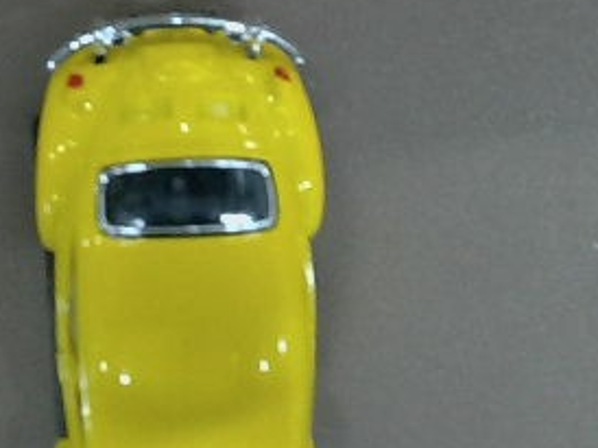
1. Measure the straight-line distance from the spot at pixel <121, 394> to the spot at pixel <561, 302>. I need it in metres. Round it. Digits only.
0.09
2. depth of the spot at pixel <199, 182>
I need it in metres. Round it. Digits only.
0.15
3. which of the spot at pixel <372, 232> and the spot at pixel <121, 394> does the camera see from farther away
spot at pixel <372, 232>
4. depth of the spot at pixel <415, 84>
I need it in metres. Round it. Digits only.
0.18
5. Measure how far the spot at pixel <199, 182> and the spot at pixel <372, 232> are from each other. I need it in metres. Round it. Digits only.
0.05
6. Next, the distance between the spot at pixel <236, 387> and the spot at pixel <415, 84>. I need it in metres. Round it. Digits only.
0.06
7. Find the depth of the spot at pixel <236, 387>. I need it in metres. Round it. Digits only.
0.16
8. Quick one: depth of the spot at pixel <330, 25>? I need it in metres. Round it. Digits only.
0.18
